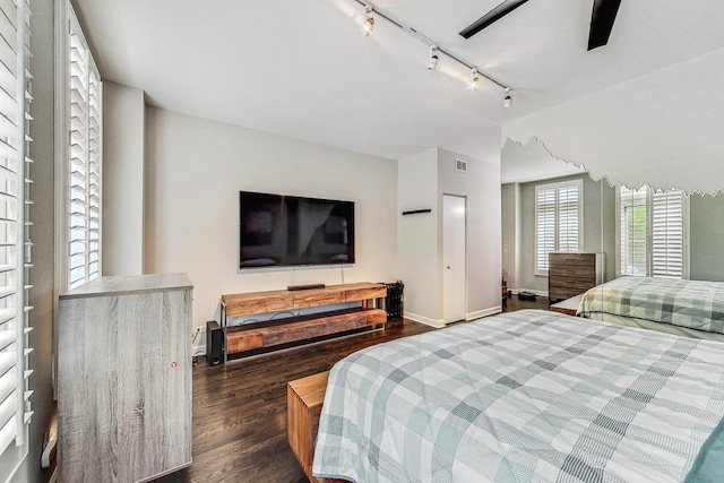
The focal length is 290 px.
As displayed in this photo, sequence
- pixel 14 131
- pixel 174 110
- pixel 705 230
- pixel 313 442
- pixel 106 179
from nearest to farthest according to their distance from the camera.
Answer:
pixel 14 131, pixel 313 442, pixel 705 230, pixel 106 179, pixel 174 110

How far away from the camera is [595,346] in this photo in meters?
1.51

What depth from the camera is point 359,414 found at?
1.22 metres

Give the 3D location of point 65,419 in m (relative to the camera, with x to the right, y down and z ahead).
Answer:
(-1.23, 0.74, 1.22)

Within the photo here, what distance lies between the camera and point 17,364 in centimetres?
92

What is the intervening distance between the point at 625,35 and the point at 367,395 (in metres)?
2.82

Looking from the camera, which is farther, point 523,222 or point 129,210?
point 523,222

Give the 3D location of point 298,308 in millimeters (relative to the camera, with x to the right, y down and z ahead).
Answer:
(-780, 815, 3594)

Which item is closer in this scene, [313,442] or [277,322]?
[313,442]

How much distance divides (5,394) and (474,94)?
3.42 m

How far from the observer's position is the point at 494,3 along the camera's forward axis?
1.74 meters

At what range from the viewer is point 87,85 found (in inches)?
78.0

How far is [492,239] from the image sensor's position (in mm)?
5082

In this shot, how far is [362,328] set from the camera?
13.9 ft

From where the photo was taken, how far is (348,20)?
1.88 m

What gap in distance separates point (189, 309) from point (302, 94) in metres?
2.21

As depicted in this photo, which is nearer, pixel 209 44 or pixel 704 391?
pixel 704 391

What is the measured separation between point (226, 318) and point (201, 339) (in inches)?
17.3

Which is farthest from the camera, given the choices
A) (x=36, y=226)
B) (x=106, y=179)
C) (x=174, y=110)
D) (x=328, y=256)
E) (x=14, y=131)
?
(x=328, y=256)

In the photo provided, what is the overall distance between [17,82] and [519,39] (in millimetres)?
2625

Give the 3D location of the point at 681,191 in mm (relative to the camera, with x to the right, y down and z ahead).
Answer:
(2408, -375, 2219)

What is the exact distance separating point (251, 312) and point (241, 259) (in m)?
0.67

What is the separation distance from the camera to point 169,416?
1.43 metres
